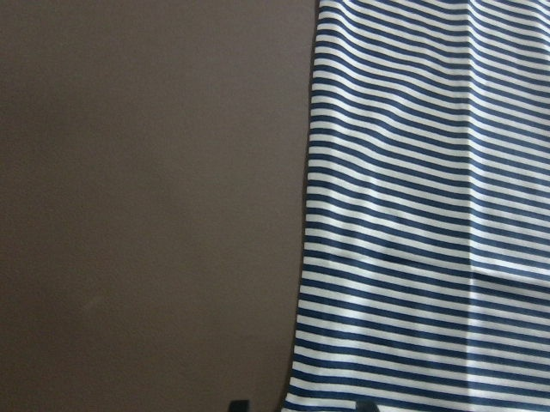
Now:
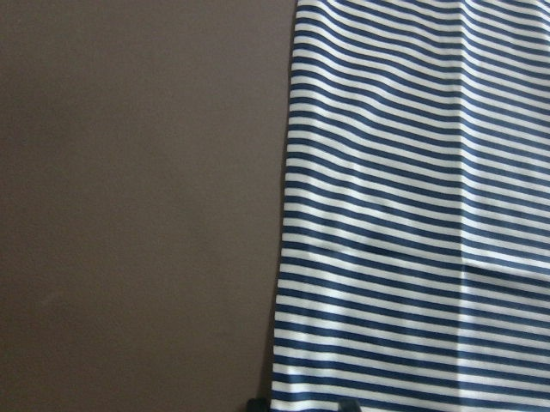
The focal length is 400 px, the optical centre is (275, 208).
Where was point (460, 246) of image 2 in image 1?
[469, 255]
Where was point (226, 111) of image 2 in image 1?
[252, 128]
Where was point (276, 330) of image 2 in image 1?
[298, 332]
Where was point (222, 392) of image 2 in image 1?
[250, 391]
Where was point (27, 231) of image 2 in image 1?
[71, 241]
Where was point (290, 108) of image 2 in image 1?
[311, 125]
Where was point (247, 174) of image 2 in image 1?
[272, 187]
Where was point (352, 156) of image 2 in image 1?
[369, 170]
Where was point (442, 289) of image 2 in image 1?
[452, 295]
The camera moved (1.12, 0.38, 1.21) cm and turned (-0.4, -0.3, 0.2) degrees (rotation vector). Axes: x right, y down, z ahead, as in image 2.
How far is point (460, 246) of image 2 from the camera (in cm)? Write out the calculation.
Match in image 1: (469, 255)
Lens distortion: small
Without the rotation = (469, 255) rotated by (0.4, 0.3, -0.2) degrees = (472, 252)
Shift in x = 472 - 460 = 12 px
Pixels from centre = 472 - 275 = 197 px
Depth = (focal length · move right - pixels from centre · move ahead) / shift = (400 · 1.12 - 197 · 1.21) / 12 = (448 - 238.37) / 12 = 209.63 / 12 = 17.5 cm
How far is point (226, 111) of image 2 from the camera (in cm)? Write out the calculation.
Match in image 1: (252, 128)
Lens distortion: small
Without the rotation = (252, 128) rotated by (0.4, 0.3, -0.2) degrees = (254, 125)
Shift in x = 254 - 226 = 28 px
Pixels from centre = 254 - 275 = -21 px
Depth = (focal length · move right - pixels from centre · move ahead) / shift = (400 · 1.12 - (-21) · 1.21) / 28 = (448 - (-25.41)) / 28 = 473.41 / 28 = 16.9 cm
